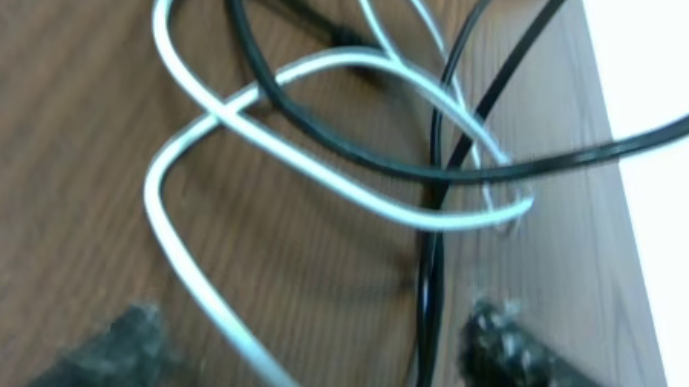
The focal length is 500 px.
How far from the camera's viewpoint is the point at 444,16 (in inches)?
10.88

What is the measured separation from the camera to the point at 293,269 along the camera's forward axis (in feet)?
0.452

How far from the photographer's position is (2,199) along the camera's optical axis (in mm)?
84

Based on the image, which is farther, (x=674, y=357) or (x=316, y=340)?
(x=674, y=357)

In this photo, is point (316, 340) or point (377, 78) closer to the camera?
point (316, 340)

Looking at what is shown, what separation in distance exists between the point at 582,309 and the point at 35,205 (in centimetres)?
31.7

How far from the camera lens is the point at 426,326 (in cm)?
17.6

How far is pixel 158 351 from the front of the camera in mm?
101

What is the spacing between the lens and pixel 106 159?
0.334 ft

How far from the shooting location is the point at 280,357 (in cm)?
12.7

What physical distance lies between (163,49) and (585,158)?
106mm

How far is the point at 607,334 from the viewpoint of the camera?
350 mm

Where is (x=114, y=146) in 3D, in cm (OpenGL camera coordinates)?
(-5.1, 1.0, -10.4)

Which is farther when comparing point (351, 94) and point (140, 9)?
point (351, 94)

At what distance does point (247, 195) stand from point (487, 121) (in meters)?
0.189

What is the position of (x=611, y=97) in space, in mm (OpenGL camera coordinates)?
(304, 112, -593)

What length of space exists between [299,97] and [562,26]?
0.456 meters

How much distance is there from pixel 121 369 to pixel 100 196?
0.116ft

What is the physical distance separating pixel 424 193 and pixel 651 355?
0.327m

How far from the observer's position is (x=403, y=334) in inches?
6.70

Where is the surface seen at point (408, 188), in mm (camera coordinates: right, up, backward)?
(24, 2, -197)

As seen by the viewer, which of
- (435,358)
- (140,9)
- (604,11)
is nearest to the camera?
(140,9)

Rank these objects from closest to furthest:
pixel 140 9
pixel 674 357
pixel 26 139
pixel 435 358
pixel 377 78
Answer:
1. pixel 26 139
2. pixel 140 9
3. pixel 435 358
4. pixel 377 78
5. pixel 674 357
